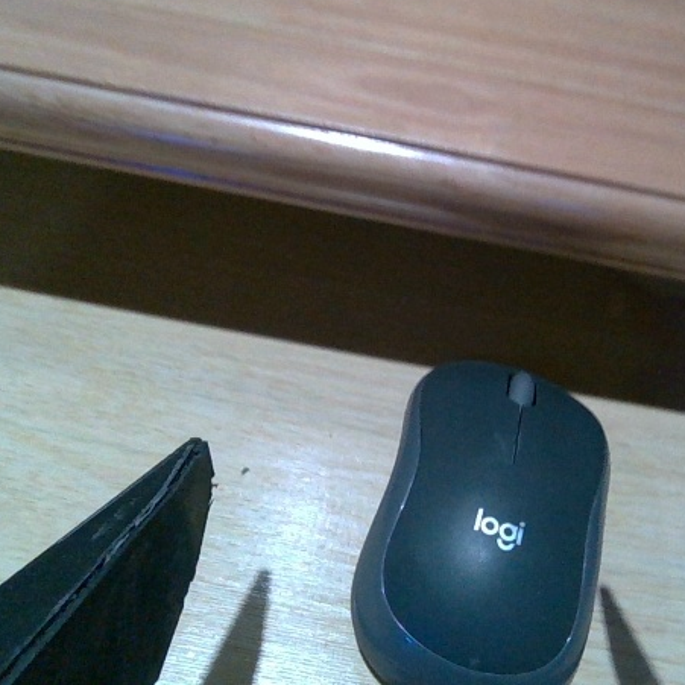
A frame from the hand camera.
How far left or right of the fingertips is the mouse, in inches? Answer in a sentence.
Relative to the jaws, the side-to-side position of the mouse is 0.4 inches to the right.
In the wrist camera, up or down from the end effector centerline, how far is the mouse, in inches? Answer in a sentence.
In the gripper's frame, the mouse sits relative to its pointing line, up or down, at 1.5 inches down.
